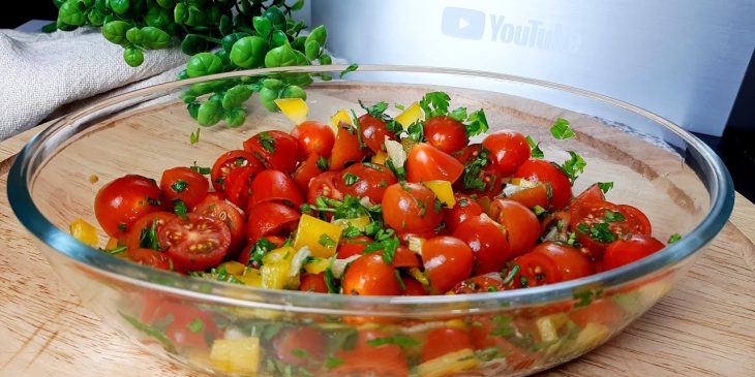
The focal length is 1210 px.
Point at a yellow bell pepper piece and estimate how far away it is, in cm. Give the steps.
Position in the image: (318, 237)
Endpoints: (297, 228), (337, 245)
Apparent size = sqrt((337 - 297)^2 + (245 - 228)^2) = 43 px
True size: about 1.7 cm
Depth = focal length * true size / apparent size = 1210 * 1.7 / 43 = 47.8 cm
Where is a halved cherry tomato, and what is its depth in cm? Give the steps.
Position in the image: (195, 242)
Endpoints: (159, 241), (230, 243)
Apparent size = sqrt((230 - 159)^2 + (243 - 241)^2) = 71 px
True size: about 2.7 cm
Depth = focal length * true size / apparent size = 1210 * 2.7 / 71 = 46.0 cm
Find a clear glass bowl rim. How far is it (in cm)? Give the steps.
Position in the image: (328, 303)
Endpoints: (18, 215), (726, 220)
Apparent size = sqrt((726 - 18)^2 + (220 - 215)^2) = 708 px
True size: about 23.9 cm
Depth = focal length * true size / apparent size = 1210 * 23.9 / 708 = 40.8 cm
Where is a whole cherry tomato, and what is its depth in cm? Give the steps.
Position in the image: (126, 202)
Endpoints: (97, 221), (156, 184)
Apparent size = sqrt((156 - 97)^2 + (221 - 184)^2) = 70 px
True size: about 2.9 cm
Depth = focal length * true size / apparent size = 1210 * 2.9 / 70 = 50.1 cm
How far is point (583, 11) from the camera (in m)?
0.75
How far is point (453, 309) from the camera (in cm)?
38.6
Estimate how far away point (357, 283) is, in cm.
42.6
